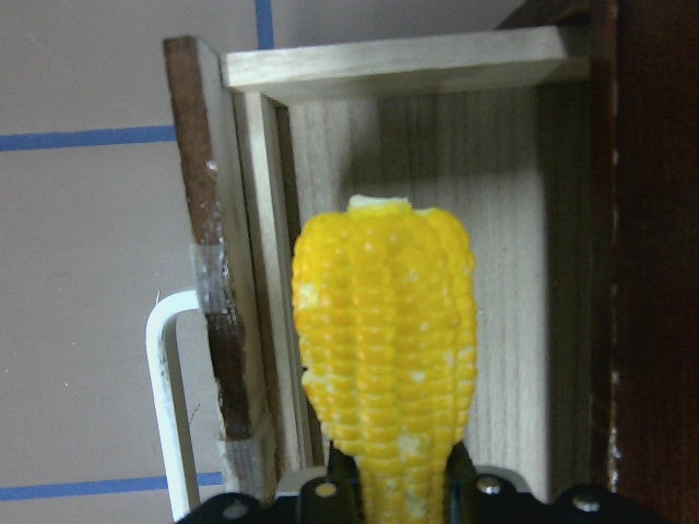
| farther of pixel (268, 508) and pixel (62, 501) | Pixel (62, 501). |
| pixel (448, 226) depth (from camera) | 13.4 centimetres. |
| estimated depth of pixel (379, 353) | 12.9 centimetres. |
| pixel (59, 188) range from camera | 32.1 centimetres. |
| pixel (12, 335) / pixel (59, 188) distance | 10.4 centimetres. |
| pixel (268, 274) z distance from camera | 17.5 centimetres. |
